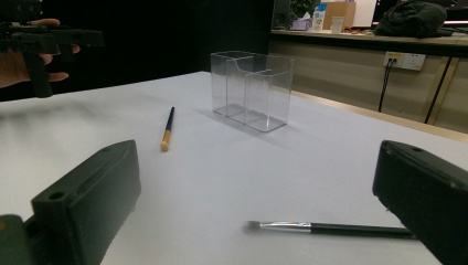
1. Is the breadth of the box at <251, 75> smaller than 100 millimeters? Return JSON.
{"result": false}
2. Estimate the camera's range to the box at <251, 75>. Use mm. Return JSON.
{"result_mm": 335}
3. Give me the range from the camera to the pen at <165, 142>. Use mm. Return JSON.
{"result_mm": 305}
